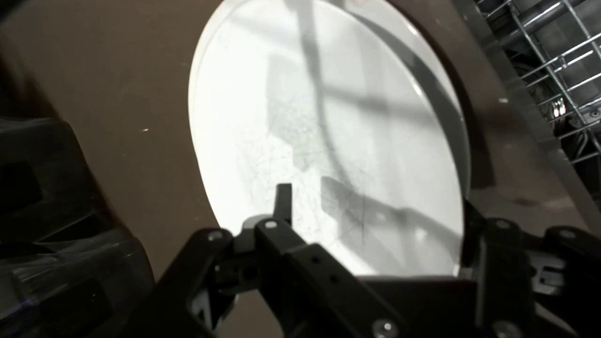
Prompt: The surface at (532, 31) from the surface at (190, 31), distance, in cm?
Response: 35.5 centimetres

Prompt: Would you say the surface at (415, 34) sits under 10 centimetres away from the camera? Answer yes or no.
Response: no

Prompt: I need to know: is the surface at (53, 68) over 70 centimetres from the camera? Answer yes or no.
Response: no

Prompt: Tell me the distance from the viewpoint to the surface at (190, 31). Use cm.
Response: 25.6 centimetres

